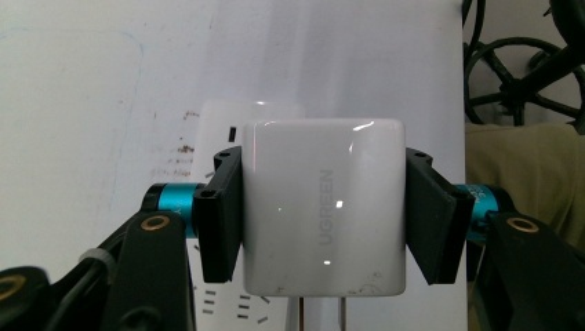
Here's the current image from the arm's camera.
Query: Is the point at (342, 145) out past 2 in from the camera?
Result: Yes.
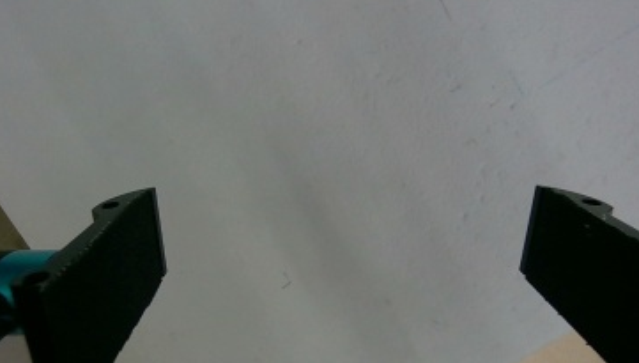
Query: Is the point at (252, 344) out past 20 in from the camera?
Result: No.
